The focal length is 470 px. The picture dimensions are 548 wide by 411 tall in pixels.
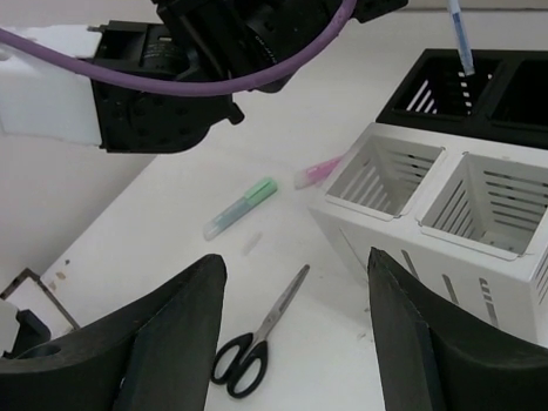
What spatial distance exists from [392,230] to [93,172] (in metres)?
0.639

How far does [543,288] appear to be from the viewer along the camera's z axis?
31.1cm

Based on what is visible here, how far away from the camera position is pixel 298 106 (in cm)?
73.5

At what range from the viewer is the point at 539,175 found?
0.314 meters

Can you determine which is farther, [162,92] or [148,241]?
[148,241]

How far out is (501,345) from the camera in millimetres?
71

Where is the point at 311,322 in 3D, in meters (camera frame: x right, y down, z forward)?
(0.039, 0.120, 0.475)

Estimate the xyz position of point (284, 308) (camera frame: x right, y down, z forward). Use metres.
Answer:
(0.012, 0.110, 0.501)

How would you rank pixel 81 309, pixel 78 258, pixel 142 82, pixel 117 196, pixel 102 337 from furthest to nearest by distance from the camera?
pixel 117 196
pixel 78 258
pixel 81 309
pixel 142 82
pixel 102 337

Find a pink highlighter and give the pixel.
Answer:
(320, 170)

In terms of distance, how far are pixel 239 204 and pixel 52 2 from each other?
1.424 feet

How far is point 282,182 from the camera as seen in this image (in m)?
0.635

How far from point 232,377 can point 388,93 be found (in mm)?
431

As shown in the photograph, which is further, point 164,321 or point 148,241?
point 148,241

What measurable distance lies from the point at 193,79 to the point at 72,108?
0.233ft

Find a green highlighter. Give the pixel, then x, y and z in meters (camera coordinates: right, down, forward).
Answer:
(242, 208), at (-0.041, 0.004, 0.625)

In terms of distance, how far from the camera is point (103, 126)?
0.276 m

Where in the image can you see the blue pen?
(455, 20)

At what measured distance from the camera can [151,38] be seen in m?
0.288

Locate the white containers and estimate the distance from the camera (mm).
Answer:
(462, 251), 296 mm

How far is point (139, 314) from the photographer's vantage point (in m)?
0.096
